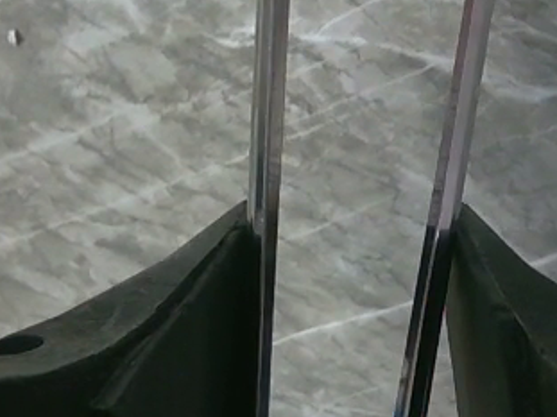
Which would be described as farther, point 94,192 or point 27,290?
point 27,290

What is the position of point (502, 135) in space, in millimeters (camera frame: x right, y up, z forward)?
(70, 23, 214)

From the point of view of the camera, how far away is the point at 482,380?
9.1 centimetres

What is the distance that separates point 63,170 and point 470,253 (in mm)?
178

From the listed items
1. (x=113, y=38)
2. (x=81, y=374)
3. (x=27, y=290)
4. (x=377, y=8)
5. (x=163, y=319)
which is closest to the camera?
(x=81, y=374)

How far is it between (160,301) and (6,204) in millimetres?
189

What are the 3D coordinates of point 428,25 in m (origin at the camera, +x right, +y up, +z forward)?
(0.044, 0.054, 0.202)

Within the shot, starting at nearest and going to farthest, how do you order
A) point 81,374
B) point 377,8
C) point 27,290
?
point 81,374 → point 377,8 → point 27,290

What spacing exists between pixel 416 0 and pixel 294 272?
4.21 inches

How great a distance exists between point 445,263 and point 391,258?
12.3 cm

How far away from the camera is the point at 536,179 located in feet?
0.722

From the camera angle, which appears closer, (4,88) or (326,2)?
(326,2)

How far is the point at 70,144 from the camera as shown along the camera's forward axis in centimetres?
24.7

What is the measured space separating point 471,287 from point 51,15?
17.4cm

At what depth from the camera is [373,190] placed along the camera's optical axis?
0.234m

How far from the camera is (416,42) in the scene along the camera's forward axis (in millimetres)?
205

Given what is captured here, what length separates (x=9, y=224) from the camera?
0.886ft

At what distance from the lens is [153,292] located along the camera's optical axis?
99 mm

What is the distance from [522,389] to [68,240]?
0.735 feet

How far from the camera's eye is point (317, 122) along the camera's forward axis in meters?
0.225

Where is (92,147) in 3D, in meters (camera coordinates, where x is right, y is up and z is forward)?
(-0.062, 0.021, 0.246)

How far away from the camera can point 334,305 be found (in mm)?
261

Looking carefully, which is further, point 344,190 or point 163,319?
point 344,190
